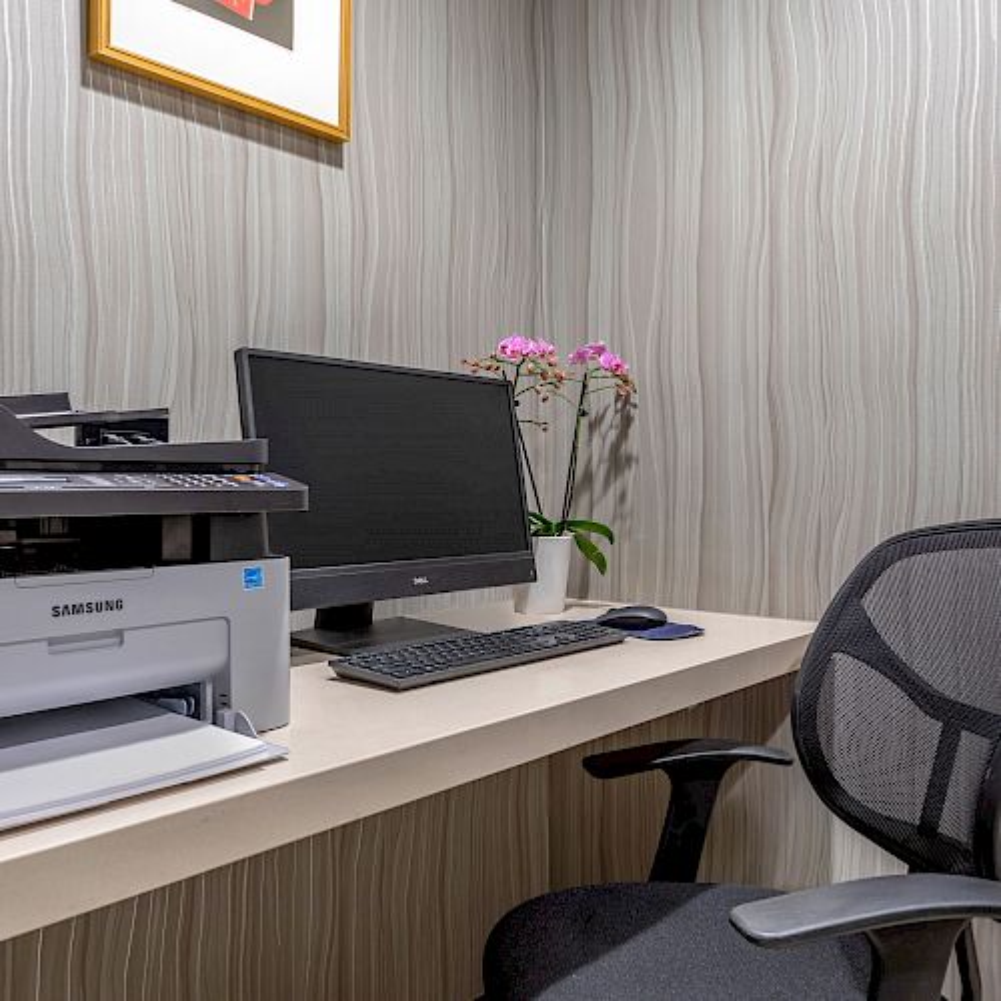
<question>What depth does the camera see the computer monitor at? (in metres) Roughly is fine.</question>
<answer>2.1m</answer>
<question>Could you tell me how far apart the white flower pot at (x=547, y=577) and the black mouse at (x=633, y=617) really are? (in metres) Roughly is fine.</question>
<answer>0.2m</answer>
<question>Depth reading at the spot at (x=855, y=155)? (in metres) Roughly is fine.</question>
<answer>2.3m</answer>
